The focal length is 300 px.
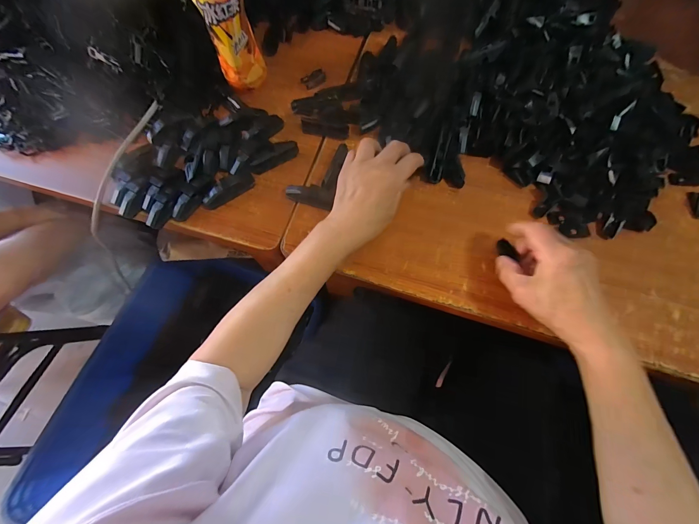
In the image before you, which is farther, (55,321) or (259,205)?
(55,321)

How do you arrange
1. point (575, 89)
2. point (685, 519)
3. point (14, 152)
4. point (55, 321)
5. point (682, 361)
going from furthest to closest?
1. point (55, 321)
2. point (14, 152)
3. point (575, 89)
4. point (682, 361)
5. point (685, 519)

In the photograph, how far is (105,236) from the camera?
2.681 ft

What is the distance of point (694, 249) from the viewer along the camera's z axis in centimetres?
40.3

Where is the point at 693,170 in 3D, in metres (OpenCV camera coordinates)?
(0.492, -0.131, 0.436)

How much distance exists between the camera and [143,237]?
908mm

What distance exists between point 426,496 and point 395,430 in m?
0.075

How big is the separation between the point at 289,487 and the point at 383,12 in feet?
2.257

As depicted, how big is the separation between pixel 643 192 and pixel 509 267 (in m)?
0.255

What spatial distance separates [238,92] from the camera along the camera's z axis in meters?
0.481

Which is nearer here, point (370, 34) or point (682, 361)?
point (682, 361)

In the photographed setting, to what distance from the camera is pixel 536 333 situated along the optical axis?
364 millimetres

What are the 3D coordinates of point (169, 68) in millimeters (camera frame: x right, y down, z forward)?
(-274, -295, 461)

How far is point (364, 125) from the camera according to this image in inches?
17.56

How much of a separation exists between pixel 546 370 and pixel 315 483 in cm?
36.6

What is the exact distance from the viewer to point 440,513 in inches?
9.52

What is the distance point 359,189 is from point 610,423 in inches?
13.24

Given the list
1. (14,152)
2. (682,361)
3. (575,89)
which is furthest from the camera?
(14,152)

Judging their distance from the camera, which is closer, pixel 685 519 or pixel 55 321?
pixel 685 519

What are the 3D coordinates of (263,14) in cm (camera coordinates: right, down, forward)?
(-15.3, -44.0, 54.0)

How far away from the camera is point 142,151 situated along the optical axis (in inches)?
17.58

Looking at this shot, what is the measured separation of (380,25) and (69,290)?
93.5 centimetres

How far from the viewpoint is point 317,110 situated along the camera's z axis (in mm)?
471
